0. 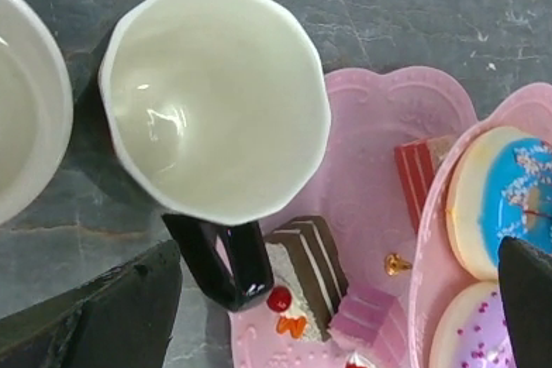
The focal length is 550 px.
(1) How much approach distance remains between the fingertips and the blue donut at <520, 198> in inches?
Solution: ~2.4 inches
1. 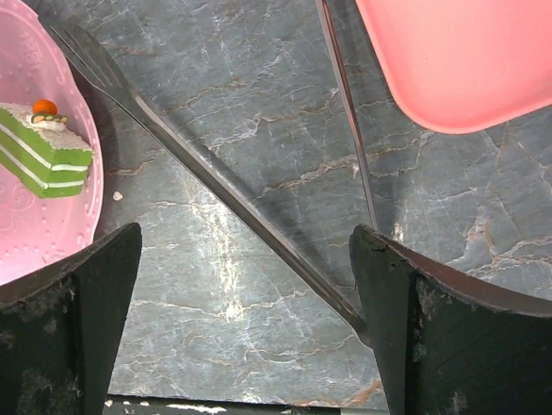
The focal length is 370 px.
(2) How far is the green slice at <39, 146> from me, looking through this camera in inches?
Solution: ~8.4 inches
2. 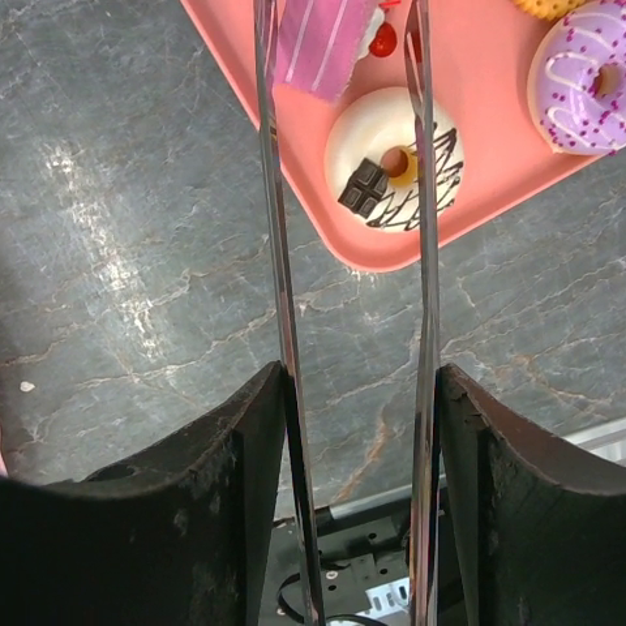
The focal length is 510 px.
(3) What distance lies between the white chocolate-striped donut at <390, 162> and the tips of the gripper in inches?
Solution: ~5.1 inches
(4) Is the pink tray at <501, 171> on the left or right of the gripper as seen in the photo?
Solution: Right
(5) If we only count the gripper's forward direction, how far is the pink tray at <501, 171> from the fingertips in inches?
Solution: ~6.0 inches
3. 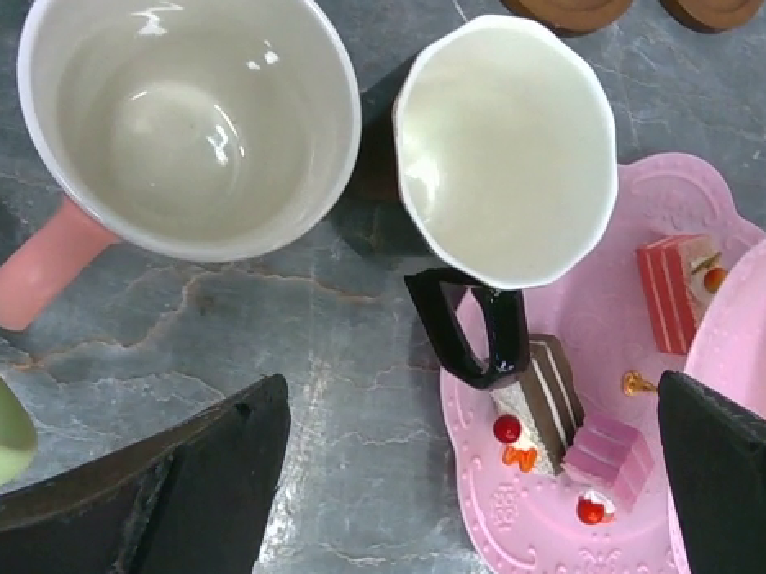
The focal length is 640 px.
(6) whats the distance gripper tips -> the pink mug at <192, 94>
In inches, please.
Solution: ~7.0 inches
